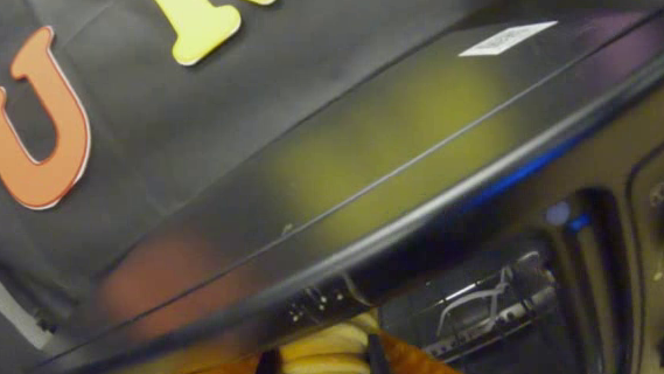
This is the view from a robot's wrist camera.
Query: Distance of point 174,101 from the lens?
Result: 18.3 in.
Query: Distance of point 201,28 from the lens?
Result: 17.5 in.
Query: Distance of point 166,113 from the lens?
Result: 18.5 in.
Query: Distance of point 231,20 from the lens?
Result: 17.3 in.
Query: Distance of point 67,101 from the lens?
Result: 18.8 in.
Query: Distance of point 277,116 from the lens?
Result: 18.0 in.
